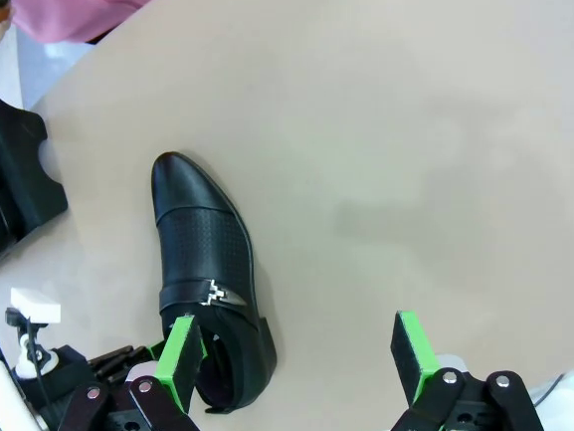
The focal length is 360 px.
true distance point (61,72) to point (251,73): 1827 mm
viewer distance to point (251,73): 358 mm
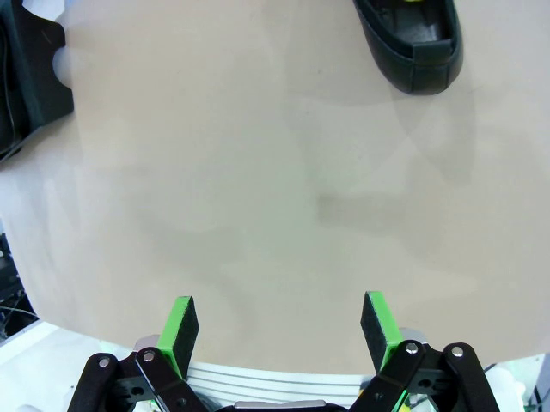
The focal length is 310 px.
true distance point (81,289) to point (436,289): 568 mm
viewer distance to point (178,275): 386 mm
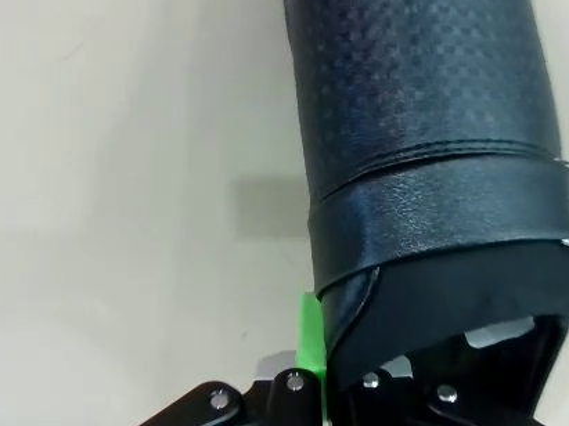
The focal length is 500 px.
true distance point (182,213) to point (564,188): 167 mm
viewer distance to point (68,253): 240 mm
